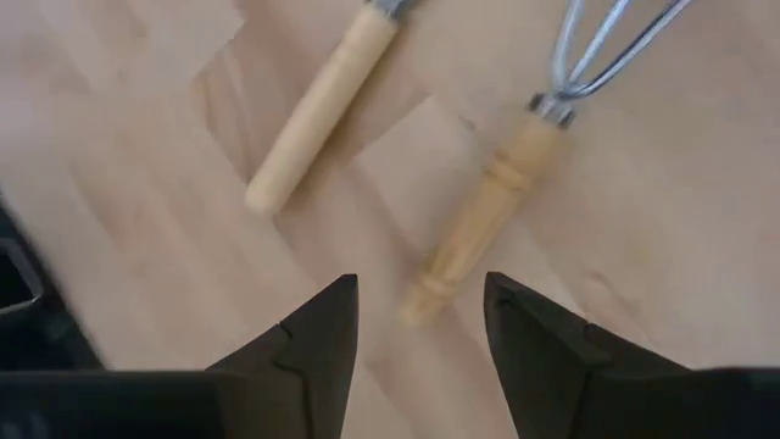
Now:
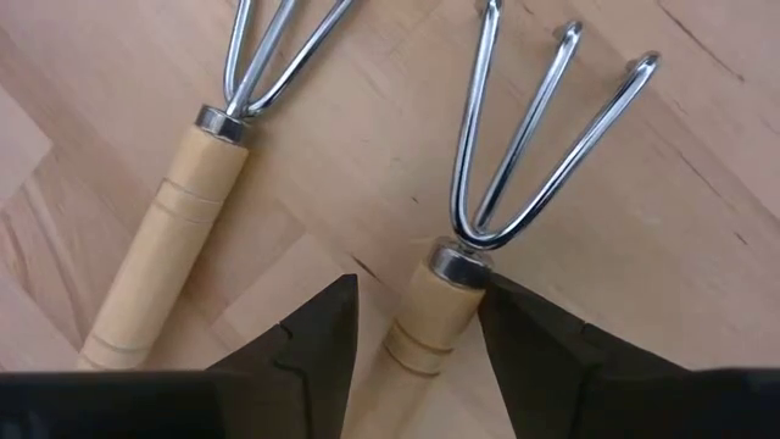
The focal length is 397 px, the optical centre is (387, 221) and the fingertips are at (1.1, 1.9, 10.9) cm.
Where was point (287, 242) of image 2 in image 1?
[414, 102]
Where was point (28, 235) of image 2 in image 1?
[218, 91]
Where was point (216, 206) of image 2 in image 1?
[370, 65]
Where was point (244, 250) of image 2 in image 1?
[381, 107]
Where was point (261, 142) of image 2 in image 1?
[408, 24]
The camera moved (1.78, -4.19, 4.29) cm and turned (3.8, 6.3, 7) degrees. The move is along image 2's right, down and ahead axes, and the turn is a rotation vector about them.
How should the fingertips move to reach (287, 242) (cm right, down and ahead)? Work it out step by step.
In image 1: (414, 102)
Lens distortion: small
Without the rotation = (414, 102) rotated by (-3.8, -6.3, -7) degrees = (357, 130)
Parallax in y = 130 - 242 = -112 px
Pixels from centre = 130 - 221 = -91 px
Depth = (focal length * move down - pixels from centre * move ahead) / parallax = (397 * (-4.19) - (-91) * 4.29) / (-112) = (-1663.43 - (-390.39)) / (-112) = -1273.04 / (-112) = 11.4 cm
Right of the camera = (x - centre x) * depth / focal length = (287 - 387) * 11.4 / 397 = -2.9 cm
Down from the camera = (y - centre y) * depth / focal length = (242 - 221) * 11.4 / 397 = 0.6 cm
Offset = (right, down, depth) - fingertips = (-2.9, 0.6, 11.4) - (1.1, 1.9, 10.9) = (-4.0, -1.3, 0.5) cm
Between the fingers? maybe
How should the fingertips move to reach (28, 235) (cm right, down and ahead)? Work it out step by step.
In image 1: (218, 91)
Lens distortion: small
Without the rotation = (218, 91) rotated by (-3.8, -6.3, -7) degrees = (154, 138)
Parallax in x = 154 - 28 = 126 px
Pixels from centre = 154 - 387 = -233 px
Depth = (focal length * move right - pixels from centre * move ahead) / parallax = (397 * 1.78 - (-233) * 4.29) / 126 = (706.66 - (-999.57)) / 126 = 1706.23 / 126 = 13.5 cm
Right of the camera = (x - centre x) * depth / focal length = (28 - 387) * 13.5 / 397 = -12.2 cm
Down from the camera = (y - centre y) * depth / focal length = (235 - 221) * 13.5 / 397 = 0.5 cm
Offset = (right, down, depth) - fingertips = (-12.2, 0.5, 13.5) - (1.1, 1.9, 10.9) = (-13.3, -1.4, 2.6) cm
Between the fingers? no
